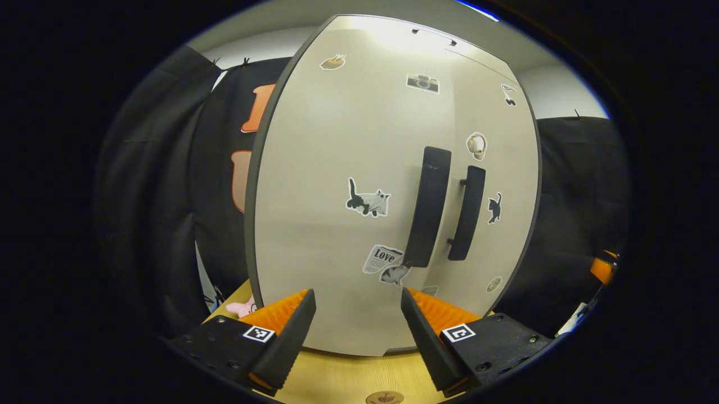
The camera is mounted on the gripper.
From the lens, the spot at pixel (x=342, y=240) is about 20.3cm away.
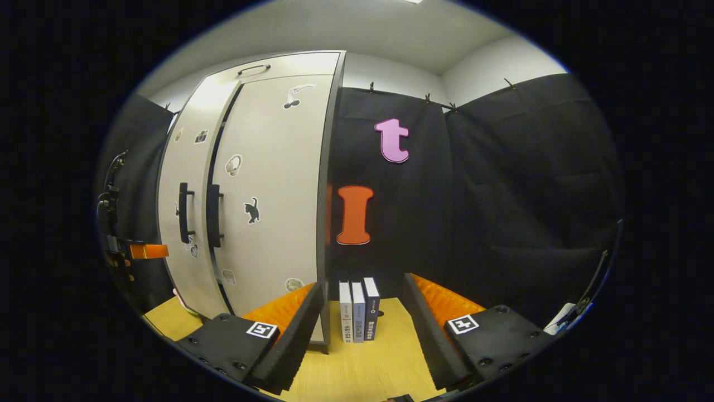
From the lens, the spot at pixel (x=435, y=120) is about 89.3cm away.
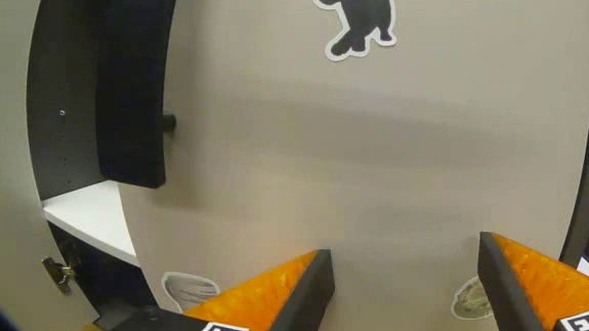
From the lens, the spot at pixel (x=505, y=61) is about 11.6cm away.
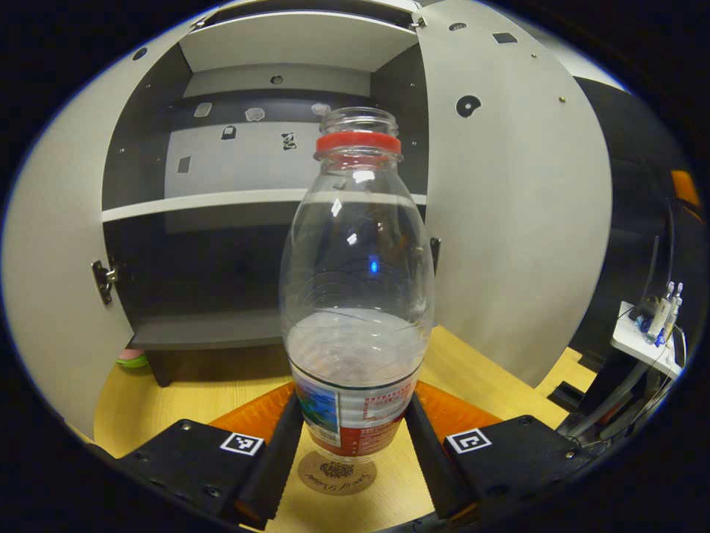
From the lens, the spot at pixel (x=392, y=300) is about 7.6cm away.
